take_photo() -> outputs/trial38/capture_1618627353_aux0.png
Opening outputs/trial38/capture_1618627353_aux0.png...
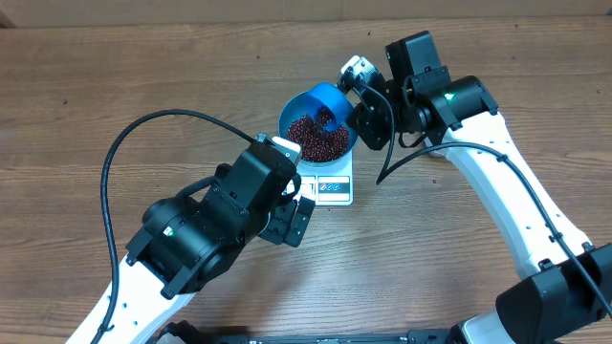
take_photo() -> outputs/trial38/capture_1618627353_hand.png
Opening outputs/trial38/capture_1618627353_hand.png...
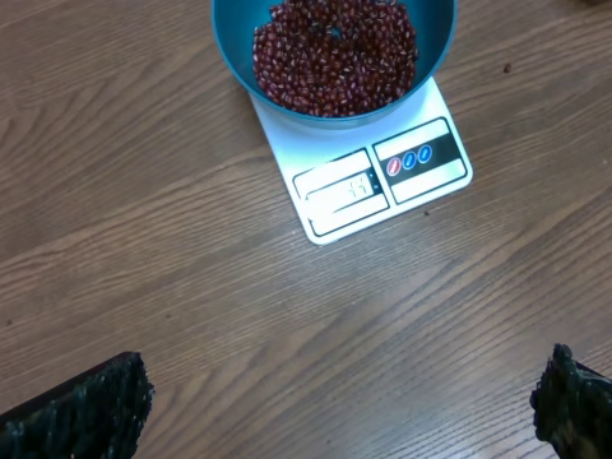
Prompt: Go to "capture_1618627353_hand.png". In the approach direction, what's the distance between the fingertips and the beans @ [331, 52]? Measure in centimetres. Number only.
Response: 28.6

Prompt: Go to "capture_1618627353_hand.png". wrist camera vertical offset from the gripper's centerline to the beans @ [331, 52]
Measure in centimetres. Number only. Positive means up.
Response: 5.5

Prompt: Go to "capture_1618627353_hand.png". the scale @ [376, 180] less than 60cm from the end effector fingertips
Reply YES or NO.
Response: YES

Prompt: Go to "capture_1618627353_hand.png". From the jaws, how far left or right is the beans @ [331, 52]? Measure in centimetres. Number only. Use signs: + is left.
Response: 1.6

